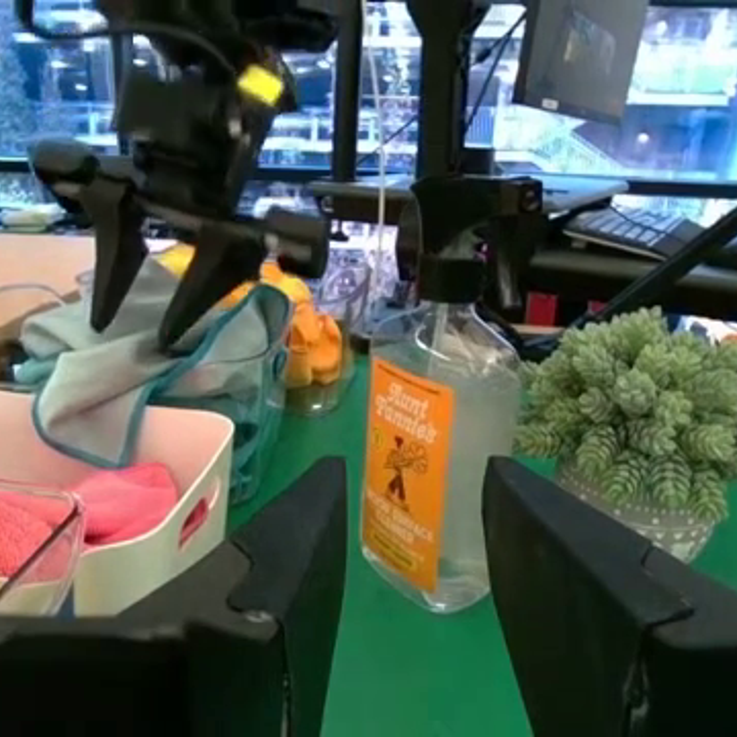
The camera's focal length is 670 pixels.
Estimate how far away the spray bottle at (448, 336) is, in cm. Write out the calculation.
Physical size ≈ 21.9 cm
Edges: (417, 603), (468, 176)
Size in pixels = √((468 − 417)² + (603 − 176)²) = 430 px
Depth = focal length × physical size ÷ size in pixels = 670 × 21.9 ÷ 430 = 34.1 cm
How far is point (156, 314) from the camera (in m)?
0.426
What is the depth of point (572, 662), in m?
0.070
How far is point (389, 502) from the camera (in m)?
0.356
